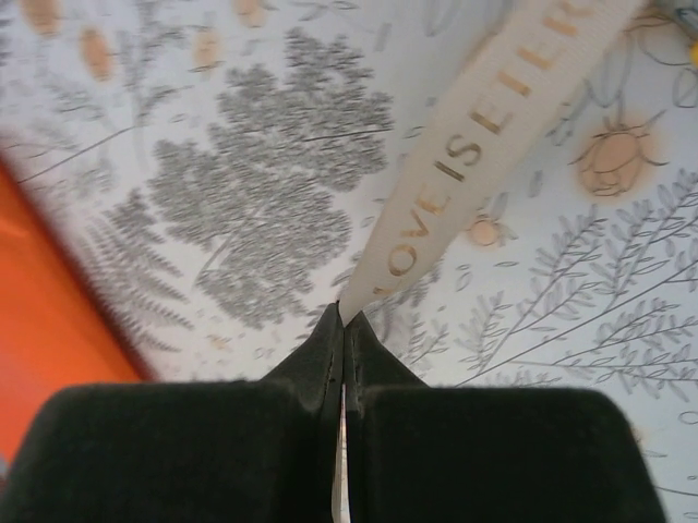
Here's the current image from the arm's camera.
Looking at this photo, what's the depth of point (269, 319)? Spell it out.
Nine inches.
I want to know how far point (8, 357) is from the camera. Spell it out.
Twelve inches.
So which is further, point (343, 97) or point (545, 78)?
Point (343, 97).
